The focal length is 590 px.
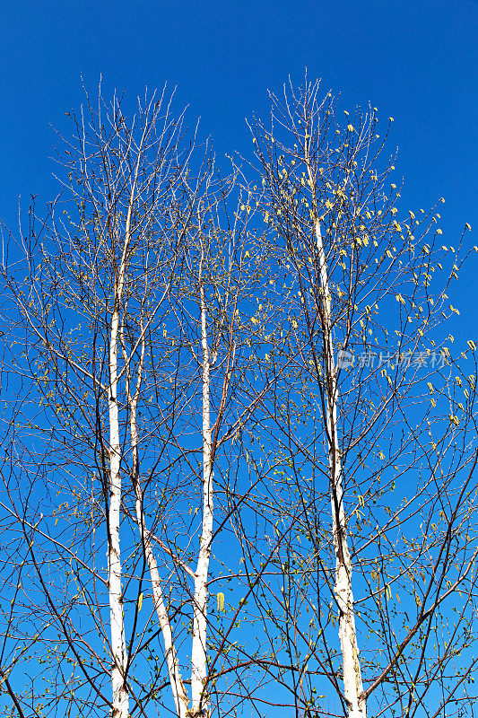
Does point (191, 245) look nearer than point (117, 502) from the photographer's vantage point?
No

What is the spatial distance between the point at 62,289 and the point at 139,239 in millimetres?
928

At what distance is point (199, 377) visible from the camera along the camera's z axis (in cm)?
530

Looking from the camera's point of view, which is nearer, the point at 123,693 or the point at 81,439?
the point at 123,693

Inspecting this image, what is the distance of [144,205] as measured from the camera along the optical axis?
6.18 m

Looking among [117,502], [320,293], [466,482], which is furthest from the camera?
[117,502]

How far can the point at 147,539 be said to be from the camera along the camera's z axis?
3260 millimetres

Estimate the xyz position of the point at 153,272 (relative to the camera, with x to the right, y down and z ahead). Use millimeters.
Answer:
(-850, -863, 5840)

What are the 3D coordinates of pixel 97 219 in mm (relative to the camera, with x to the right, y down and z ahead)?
(-1361, -1339, 5621)

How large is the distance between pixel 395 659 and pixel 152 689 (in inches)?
46.0

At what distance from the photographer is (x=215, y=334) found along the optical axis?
5.30 metres

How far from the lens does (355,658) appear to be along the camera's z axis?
11.6 feet

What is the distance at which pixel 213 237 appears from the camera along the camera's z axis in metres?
6.61

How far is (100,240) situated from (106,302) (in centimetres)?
144

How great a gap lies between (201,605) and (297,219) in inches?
121

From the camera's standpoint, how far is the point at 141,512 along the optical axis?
2514 millimetres

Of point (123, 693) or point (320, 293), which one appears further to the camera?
point (123, 693)

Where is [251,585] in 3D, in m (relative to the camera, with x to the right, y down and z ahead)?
(0.05, 0.96, 2.49)

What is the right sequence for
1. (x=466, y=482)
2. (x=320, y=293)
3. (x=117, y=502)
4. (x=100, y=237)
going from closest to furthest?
1. (x=466, y=482)
2. (x=320, y=293)
3. (x=117, y=502)
4. (x=100, y=237)

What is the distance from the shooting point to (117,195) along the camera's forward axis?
18.3 feet

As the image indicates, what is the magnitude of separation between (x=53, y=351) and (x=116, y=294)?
66 centimetres

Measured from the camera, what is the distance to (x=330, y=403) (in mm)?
3420

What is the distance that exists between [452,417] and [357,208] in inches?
69.9
